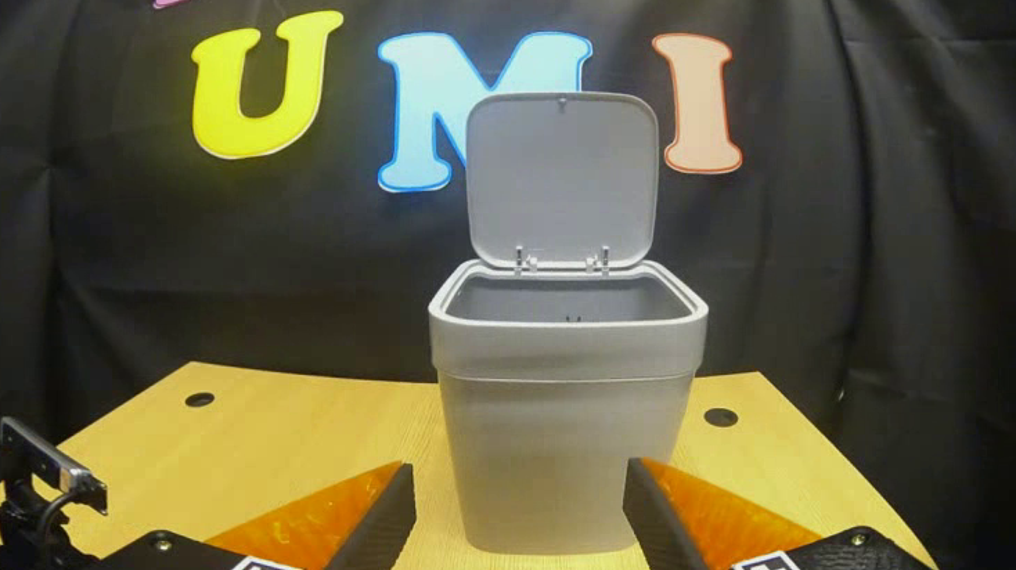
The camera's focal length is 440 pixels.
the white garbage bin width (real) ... 181 millimetres
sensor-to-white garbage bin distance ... 266 millimetres
